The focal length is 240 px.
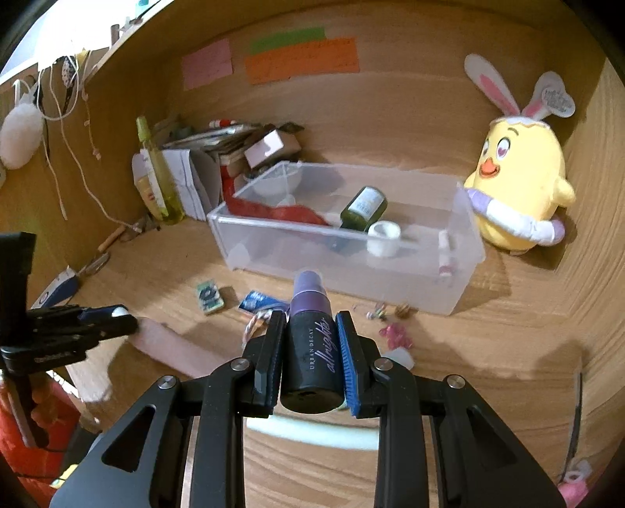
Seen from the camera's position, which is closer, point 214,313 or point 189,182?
point 214,313

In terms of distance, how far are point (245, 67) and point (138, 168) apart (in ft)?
0.975

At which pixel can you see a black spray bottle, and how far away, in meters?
[312,351], 0.089 meters

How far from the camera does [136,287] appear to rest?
282 mm

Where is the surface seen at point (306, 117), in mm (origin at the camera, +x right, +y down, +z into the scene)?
(-3, -251, 375)

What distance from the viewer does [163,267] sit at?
0.311m

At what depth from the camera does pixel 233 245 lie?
0.844ft

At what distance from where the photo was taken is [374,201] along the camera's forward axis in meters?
0.277

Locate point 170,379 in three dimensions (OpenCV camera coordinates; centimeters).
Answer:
(-4.6, 4.0, 6.5)

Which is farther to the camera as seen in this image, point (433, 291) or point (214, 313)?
point (214, 313)

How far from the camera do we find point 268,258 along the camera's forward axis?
0.249 m

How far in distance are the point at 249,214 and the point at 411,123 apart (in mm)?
291

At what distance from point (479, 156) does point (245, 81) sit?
43.9 cm

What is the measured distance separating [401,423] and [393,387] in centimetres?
1.5

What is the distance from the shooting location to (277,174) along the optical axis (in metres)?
0.335

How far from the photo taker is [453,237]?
0.252 meters

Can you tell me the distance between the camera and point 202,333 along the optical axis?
0.216 metres

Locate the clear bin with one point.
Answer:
[460,281]

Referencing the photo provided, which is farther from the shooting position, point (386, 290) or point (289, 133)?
point (289, 133)
